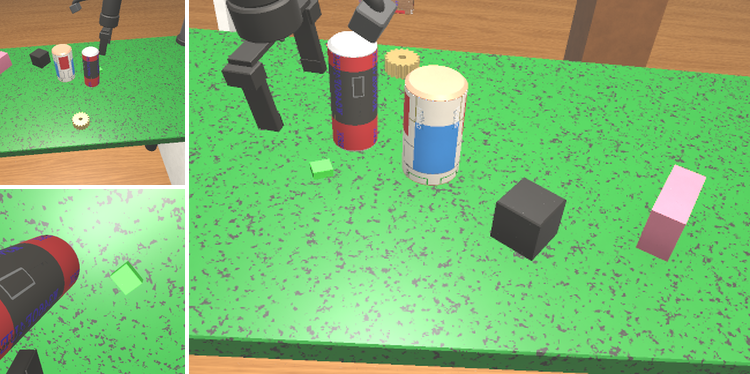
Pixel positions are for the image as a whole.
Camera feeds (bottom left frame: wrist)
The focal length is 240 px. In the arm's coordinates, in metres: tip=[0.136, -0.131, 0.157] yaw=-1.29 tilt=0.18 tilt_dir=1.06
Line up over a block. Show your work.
Block: pixel (127, 278)
Spot straight below the gripper: (133, 297)
Offset right in the image ≈ -0.004 m
Offset up in the image ≈ 0.022 m
Image right, in the arm's axes = (cos(yaw), sin(yaw)) = (cos(-1.29), sin(-1.29)) = (0.277, -0.961)
Image up, in the arm's axes = (-sin(yaw), cos(yaw)) = (0.961, 0.277)
Move = offset right * image right + offset up * image up = -0.004 * (0.277, -0.961) + 0.022 * (0.961, 0.277) = (0.020, 0.010) m
Goal = tip + move = (0.136, -0.131) + (0.020, 0.010) = (0.156, -0.121) m
Length of the move = sqrt(0.020^2 + 0.010^2) = 0.022 m
Lined up already (within 0.02 m)? 0.022 >= 0.02, so no
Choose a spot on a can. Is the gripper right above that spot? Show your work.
Can: pixel (13, 296)
Spot straight below the gripper: (133, 297)
Offset right in the image ≈ -0.051 m
Offset up in the image ≈ 0.042 m
Image right, in the arm's axes = (cos(yaw), sin(yaw)) = (cos(-1.29), sin(-1.29)) = (0.277, -0.961)
Image up, in the arm's axes = (-sin(yaw), cos(yaw)) = (0.961, 0.277)
Move = offset right * image right + offset up * image up = -0.051 * (0.277, -0.961) + 0.042 * (0.961, 0.277) = (0.026, 0.061) m
Goal = tip + move = (0.136, -0.131) + (0.026, 0.061) = (0.162, -0.070) m
Length of the move = sqrt(0.026^2 + 0.061^2) = 0.066 m
Lined up (within 0.02 m)? 0.066 >= 0.02, so no
